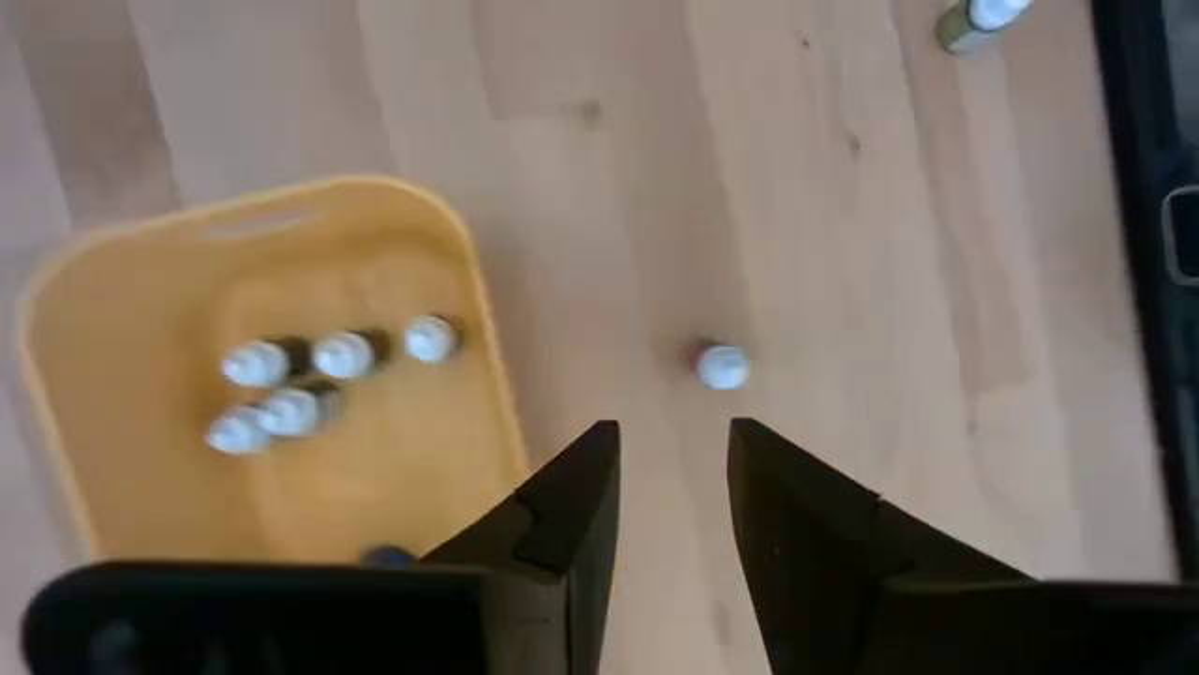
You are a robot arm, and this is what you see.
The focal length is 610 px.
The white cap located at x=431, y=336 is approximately 19 millimetres in width.
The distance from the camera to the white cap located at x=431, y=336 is 232 millimetres.
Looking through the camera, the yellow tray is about 254 millimetres away.
